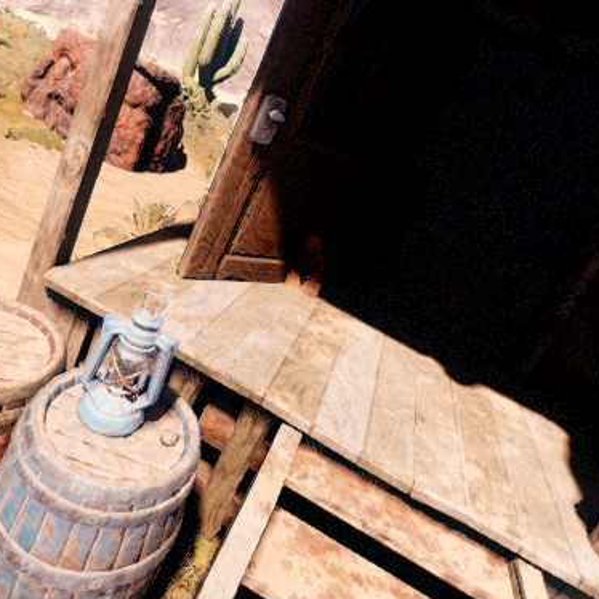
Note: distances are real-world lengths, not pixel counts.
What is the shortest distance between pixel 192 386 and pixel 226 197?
1066mm

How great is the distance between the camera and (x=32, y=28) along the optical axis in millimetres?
10399

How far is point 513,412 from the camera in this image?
3.48 m

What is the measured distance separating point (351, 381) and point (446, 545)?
869 millimetres

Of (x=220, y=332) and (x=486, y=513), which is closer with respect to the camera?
(x=486, y=513)

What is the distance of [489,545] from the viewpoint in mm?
2501

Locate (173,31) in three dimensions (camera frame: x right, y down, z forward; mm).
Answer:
(-8167, -17416, 30904)

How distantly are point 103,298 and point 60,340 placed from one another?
467mm

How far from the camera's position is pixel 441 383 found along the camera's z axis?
3383 mm

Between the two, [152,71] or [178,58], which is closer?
[152,71]

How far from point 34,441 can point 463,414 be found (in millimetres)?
2335

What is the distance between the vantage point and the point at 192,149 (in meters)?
9.57

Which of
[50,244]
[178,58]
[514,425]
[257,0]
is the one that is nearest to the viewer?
[50,244]

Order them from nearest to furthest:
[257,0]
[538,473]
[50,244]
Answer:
[50,244] < [538,473] < [257,0]

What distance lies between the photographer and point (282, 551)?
7.23 feet

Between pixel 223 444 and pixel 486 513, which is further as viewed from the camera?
pixel 223 444

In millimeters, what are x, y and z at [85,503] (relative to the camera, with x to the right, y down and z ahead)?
(-658, 611, 1651)

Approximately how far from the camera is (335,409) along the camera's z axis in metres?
2.61

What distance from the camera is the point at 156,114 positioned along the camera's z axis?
7.35m

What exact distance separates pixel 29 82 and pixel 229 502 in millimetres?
6829

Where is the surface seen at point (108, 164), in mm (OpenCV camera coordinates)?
(-2737, -1950, 7033)

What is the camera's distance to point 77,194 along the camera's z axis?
249cm

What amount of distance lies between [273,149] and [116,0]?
1.13m
